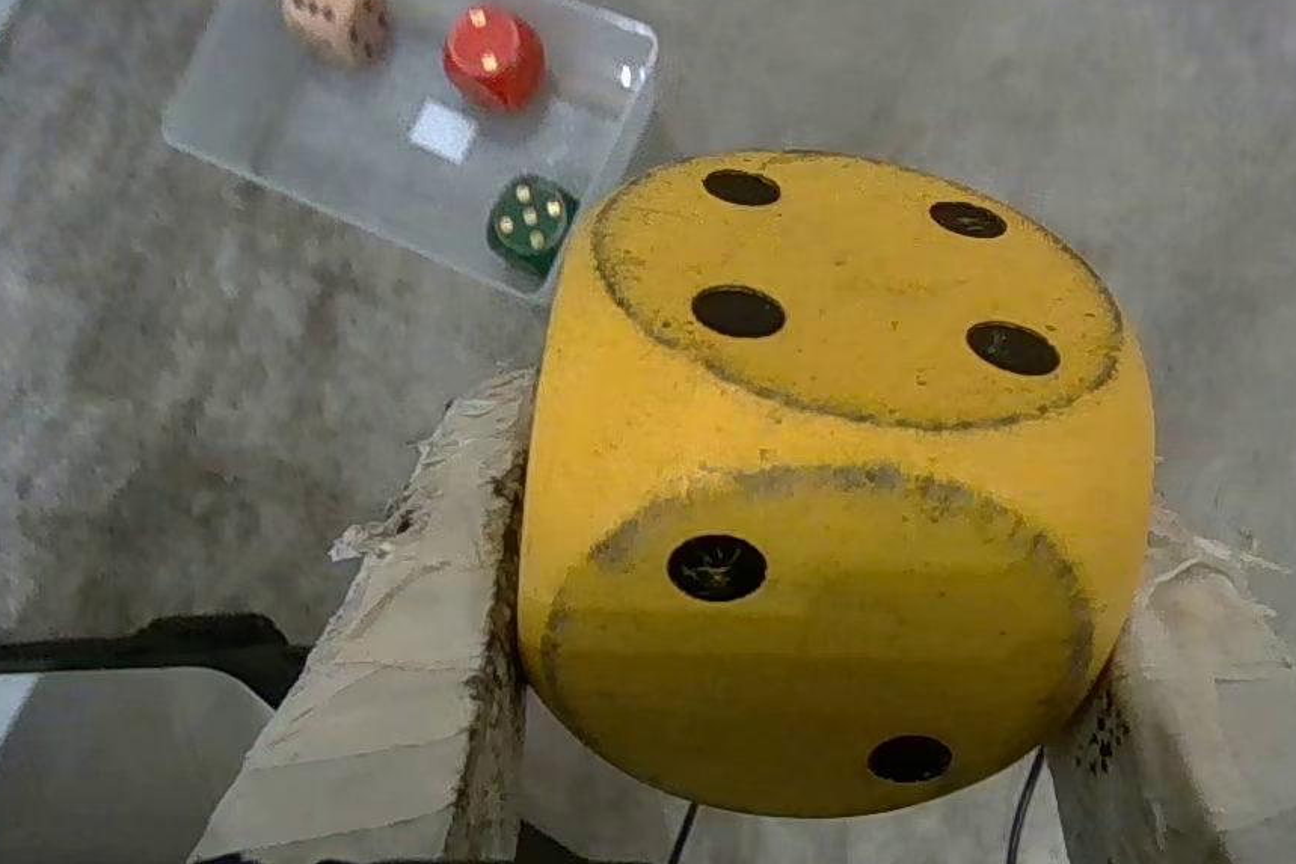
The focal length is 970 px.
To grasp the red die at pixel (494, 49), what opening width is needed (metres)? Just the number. 0.062
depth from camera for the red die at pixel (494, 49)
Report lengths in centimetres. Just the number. 61.2
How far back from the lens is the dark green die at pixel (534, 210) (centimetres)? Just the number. 60.1
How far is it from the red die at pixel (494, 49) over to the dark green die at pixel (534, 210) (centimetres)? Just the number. 11.0
